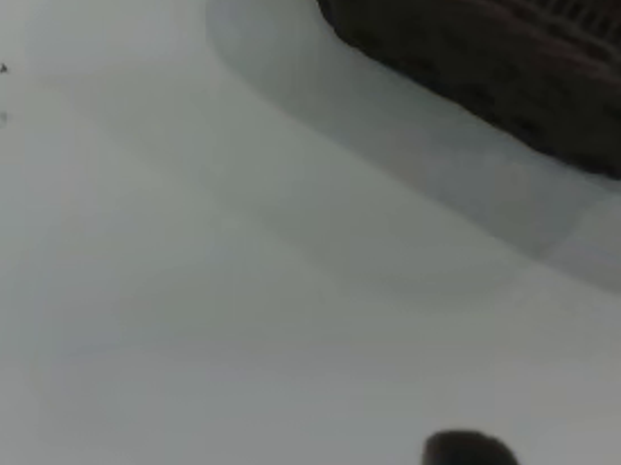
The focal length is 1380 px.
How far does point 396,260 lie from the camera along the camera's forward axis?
0.46 meters

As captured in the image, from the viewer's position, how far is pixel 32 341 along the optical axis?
446 millimetres

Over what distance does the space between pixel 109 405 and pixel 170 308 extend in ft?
0.13

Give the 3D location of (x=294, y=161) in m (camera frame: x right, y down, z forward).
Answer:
(-0.005, -0.025, 0.478)

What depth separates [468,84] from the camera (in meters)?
0.46

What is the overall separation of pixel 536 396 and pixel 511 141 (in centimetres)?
9.4

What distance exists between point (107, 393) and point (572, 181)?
172 mm

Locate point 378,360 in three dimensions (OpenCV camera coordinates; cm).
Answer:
(2.2, 4.1, 44.5)

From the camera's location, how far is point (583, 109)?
1.381ft

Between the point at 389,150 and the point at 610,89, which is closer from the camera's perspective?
the point at 610,89

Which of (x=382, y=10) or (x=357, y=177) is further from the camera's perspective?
(x=357, y=177)

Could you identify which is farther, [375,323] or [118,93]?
[118,93]

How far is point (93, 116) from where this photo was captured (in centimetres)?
48.6

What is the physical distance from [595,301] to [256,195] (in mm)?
117

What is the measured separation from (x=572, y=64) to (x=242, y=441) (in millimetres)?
152

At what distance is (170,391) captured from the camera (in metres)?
0.44

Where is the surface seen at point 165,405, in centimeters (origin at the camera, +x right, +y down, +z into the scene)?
(-4.6, 5.5, 43.6)

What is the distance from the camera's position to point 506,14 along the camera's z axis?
0.39 m

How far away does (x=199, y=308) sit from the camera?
1.484 feet

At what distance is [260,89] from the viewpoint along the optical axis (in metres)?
0.49

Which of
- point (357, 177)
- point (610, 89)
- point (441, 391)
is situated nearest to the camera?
point (610, 89)

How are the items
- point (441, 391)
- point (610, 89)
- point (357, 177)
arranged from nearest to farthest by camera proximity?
point (610, 89) → point (441, 391) → point (357, 177)

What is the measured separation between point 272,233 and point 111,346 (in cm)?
6.6
